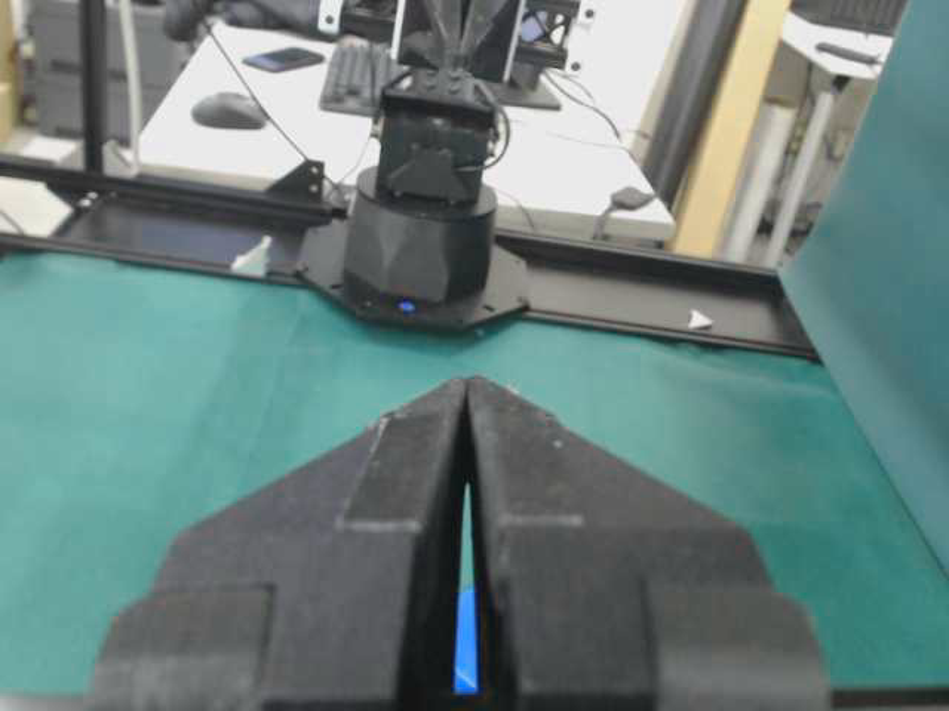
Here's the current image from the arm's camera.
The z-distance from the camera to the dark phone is 140 cm.
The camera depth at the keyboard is 138 cm.
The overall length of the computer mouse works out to 8 cm.
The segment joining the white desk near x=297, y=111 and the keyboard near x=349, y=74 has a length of 21 cm.
